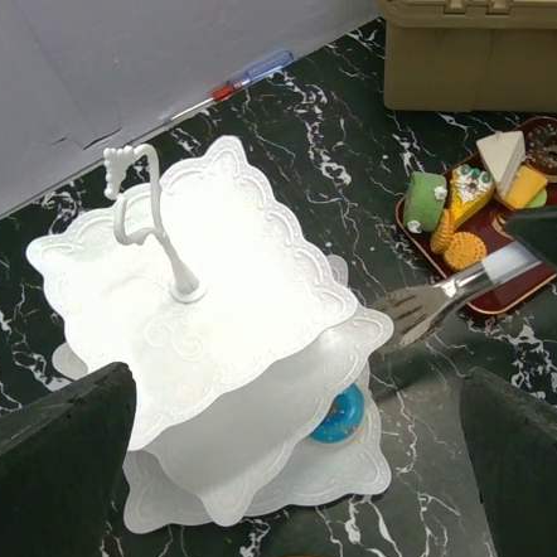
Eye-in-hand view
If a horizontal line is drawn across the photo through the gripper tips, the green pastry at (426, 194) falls above it.
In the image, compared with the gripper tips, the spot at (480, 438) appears lower.
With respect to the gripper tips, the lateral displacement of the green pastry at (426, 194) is 128 mm to the right.
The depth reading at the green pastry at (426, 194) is 559 mm.
